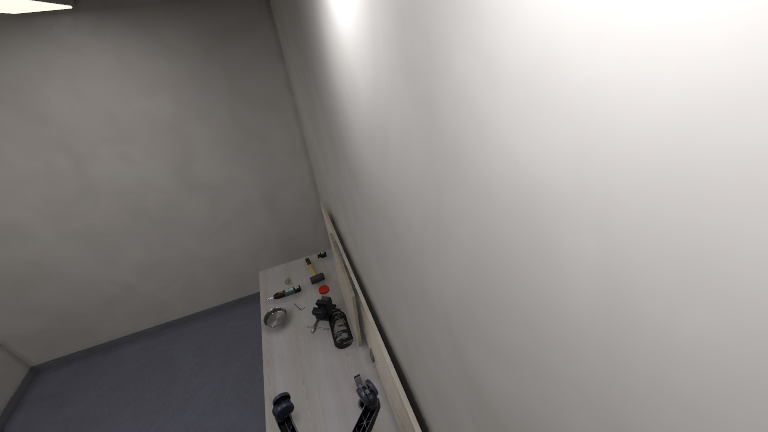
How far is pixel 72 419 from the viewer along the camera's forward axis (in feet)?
7.699

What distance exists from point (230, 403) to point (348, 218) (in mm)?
1974

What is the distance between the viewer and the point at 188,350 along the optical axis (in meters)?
2.756

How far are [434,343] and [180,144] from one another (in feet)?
7.956

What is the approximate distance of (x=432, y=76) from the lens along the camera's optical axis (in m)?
0.358

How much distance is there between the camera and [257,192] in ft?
8.701

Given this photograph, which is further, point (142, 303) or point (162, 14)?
point (142, 303)

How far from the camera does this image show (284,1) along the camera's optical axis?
136.6 centimetres

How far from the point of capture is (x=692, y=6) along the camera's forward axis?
0.135 m

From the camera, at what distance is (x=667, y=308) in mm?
182

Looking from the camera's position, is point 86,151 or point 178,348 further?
point 178,348

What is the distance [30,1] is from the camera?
1375 millimetres

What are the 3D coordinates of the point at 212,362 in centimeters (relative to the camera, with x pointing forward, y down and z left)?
(263.0, 126.6, 148.2)

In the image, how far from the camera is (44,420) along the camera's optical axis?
236.3 centimetres

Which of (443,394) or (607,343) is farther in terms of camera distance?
(443,394)

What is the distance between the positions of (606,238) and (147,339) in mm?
3800

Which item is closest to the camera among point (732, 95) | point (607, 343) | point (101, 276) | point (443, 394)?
point (732, 95)

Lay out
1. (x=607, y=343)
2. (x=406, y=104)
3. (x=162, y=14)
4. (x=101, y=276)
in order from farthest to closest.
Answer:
1. (x=101, y=276)
2. (x=162, y=14)
3. (x=406, y=104)
4. (x=607, y=343)

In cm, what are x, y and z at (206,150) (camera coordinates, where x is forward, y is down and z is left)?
(234.9, -50.6, 137.0)

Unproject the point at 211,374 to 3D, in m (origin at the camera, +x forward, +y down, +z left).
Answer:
(2.538, 1.322, 1.438)

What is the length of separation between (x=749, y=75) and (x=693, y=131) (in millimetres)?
28

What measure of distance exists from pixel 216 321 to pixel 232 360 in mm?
549

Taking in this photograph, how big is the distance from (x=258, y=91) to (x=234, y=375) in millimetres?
2278
